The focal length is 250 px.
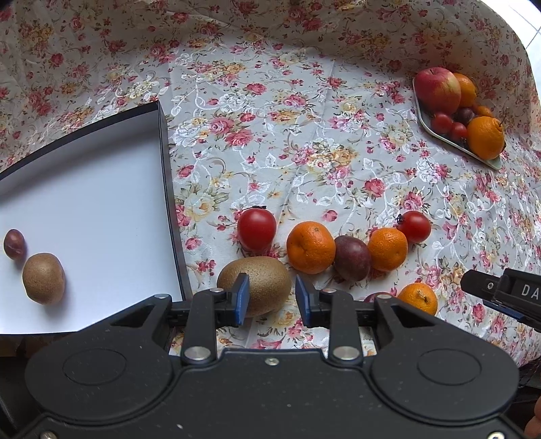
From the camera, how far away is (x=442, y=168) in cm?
27.2

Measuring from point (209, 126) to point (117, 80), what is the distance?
208 mm

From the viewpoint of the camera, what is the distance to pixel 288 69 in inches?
12.16

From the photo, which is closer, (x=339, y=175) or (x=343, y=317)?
(x=343, y=317)

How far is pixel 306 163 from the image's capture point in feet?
0.836

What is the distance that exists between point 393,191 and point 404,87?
213mm

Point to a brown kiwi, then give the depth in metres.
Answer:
(260, 282), 0.166 metres

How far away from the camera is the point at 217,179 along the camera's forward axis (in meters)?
0.241

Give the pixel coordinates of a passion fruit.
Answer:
(14,244)

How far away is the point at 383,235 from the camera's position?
0.201 m

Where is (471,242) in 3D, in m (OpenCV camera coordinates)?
(0.244, 0.027, 0.239)

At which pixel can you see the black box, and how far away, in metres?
(101, 203), 0.219 metres

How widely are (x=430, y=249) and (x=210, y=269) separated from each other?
22.4 cm

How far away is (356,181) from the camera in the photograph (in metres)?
0.252

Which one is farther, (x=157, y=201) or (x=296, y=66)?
(x=296, y=66)

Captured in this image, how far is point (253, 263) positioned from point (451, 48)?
1.456 feet

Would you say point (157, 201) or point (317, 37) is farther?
point (317, 37)

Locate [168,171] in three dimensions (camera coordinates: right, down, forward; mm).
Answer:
(-96, -45, 215)

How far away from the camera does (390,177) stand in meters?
0.257

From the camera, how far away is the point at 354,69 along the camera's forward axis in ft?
1.069
